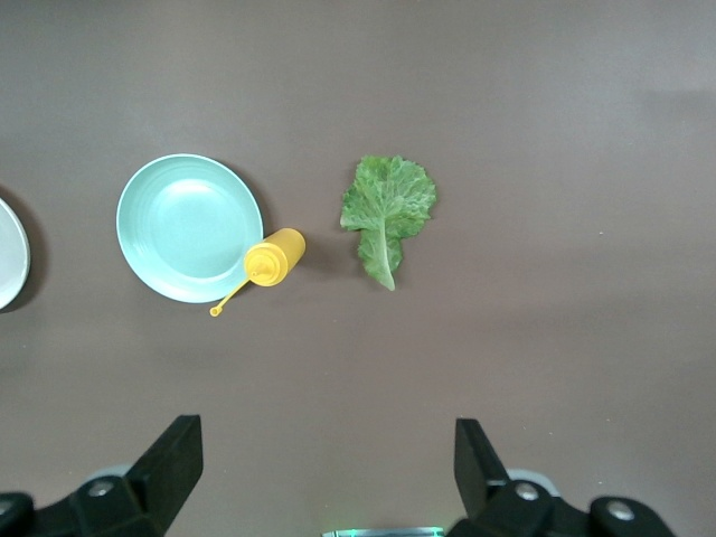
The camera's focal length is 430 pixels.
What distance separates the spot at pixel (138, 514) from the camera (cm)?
The depth is 10 cm.
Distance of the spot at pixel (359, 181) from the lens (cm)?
56 cm from the camera.
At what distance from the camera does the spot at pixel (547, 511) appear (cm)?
Around 10 cm.
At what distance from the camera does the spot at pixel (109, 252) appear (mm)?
612 mm or so.
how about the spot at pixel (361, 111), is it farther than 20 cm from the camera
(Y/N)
Y
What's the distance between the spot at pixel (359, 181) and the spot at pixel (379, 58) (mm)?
About 155 mm, straight-line.
